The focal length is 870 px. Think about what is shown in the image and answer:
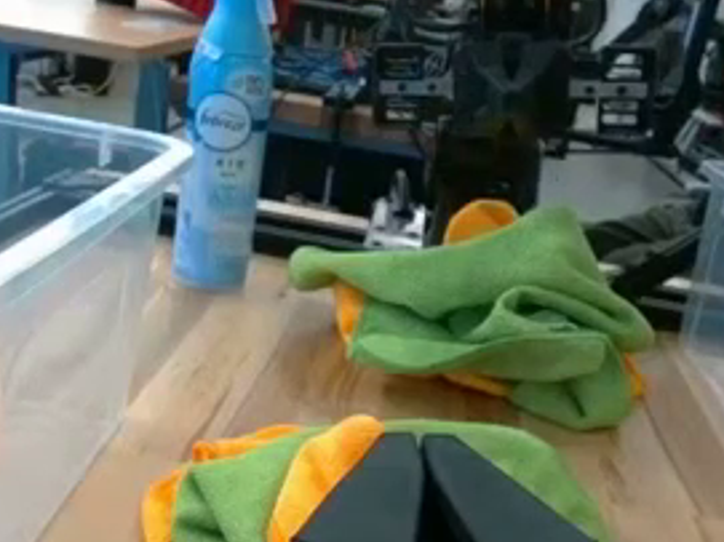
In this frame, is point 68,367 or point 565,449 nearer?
point 68,367

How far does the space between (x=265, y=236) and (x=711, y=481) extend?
428 millimetres

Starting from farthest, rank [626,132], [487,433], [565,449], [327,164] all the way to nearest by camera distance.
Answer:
[327,164] → [626,132] → [565,449] → [487,433]

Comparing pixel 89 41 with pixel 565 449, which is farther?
pixel 89 41

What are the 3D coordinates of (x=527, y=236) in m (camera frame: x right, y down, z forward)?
(0.100, -0.020, 0.527)

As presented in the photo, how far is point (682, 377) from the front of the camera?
0.65 m

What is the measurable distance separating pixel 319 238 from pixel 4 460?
0.51 meters

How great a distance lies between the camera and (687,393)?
61.9 cm

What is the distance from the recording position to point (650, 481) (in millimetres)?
488

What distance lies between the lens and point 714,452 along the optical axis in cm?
53.6

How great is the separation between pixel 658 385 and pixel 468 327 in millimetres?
178

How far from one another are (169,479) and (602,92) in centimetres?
37.5

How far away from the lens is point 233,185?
2.103 ft

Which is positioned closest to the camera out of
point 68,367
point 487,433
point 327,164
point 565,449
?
point 68,367

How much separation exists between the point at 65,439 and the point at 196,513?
0.220 ft

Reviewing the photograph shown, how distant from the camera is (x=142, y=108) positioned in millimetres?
1678

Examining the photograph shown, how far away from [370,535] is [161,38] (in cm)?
169.6

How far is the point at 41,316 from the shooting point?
294mm

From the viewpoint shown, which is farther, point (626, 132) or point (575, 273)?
point (626, 132)

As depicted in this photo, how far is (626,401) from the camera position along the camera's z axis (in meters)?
0.54

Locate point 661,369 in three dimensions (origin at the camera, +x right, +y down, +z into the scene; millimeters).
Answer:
(227, 76, 656)

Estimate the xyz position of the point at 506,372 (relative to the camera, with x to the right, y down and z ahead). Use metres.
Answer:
(0.087, 0.062, 0.522)

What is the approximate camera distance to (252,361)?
0.55 m
